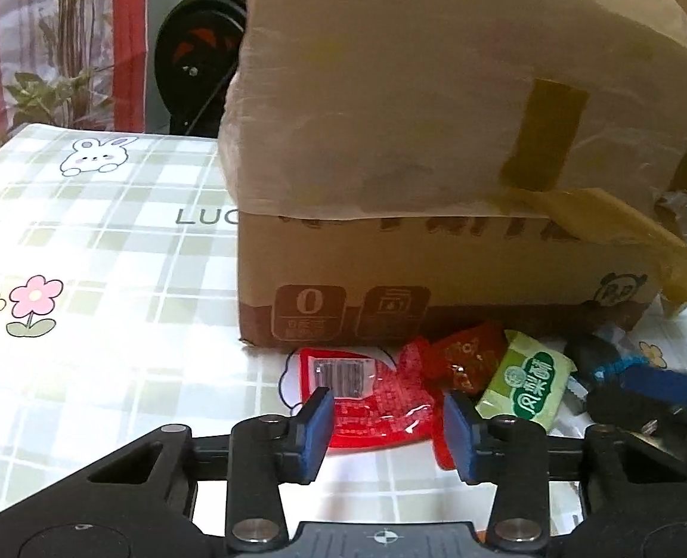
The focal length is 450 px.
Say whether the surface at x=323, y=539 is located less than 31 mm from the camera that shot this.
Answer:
no
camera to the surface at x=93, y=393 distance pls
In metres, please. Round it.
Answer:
0.20
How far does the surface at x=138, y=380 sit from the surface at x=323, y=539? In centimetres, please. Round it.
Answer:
19
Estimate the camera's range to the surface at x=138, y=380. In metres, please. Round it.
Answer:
0.21
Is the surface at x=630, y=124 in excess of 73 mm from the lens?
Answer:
yes
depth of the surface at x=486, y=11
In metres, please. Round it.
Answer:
0.12
